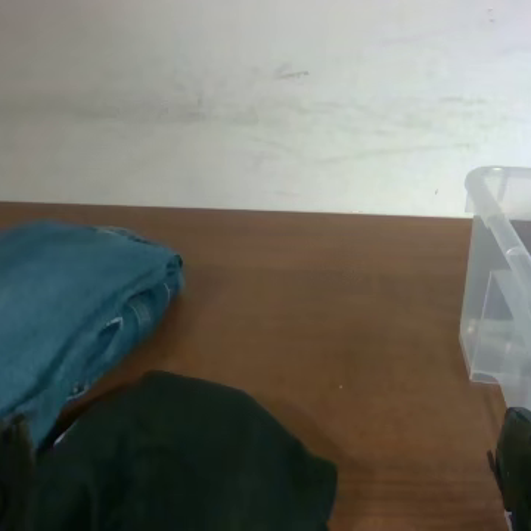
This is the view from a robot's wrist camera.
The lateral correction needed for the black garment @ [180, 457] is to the left.
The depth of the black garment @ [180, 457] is two hundred forty-nine millimetres.
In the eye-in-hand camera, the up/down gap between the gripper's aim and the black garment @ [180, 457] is one hundred twenty-seven millimetres down.
